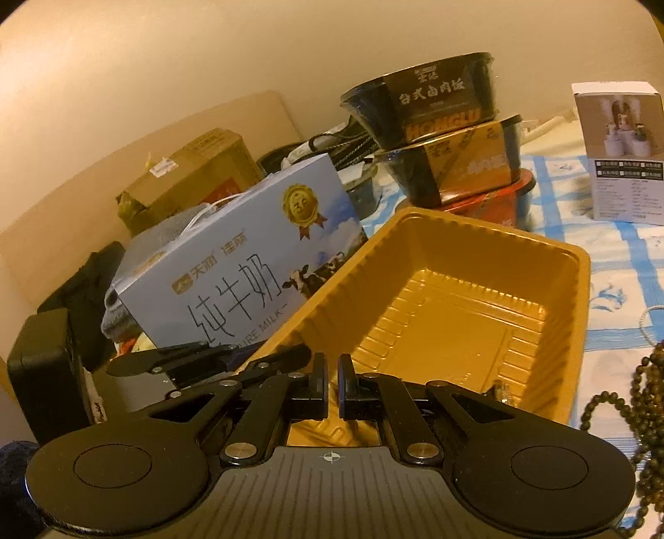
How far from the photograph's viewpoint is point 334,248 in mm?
366

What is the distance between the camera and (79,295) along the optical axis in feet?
2.05

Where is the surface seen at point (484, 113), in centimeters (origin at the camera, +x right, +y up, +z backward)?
(18.8, 21.2, -30.3)

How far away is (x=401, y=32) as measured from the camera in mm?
874

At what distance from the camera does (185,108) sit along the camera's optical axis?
1.01 metres

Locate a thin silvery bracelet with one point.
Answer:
[650,324]

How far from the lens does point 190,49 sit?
982 mm

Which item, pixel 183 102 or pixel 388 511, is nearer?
pixel 388 511

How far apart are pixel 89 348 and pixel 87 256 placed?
315 millimetres

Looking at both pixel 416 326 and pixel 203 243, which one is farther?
pixel 416 326

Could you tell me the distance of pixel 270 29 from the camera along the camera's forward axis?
107.4 centimetres

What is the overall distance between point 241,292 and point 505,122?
1.184 feet

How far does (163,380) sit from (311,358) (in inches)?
4.95

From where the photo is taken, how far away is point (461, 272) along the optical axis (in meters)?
0.33

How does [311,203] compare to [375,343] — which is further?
[311,203]

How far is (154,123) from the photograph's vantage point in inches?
36.39

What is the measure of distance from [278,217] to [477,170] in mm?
250

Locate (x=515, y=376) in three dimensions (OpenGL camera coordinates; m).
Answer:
(0.161, -0.078, -0.228)
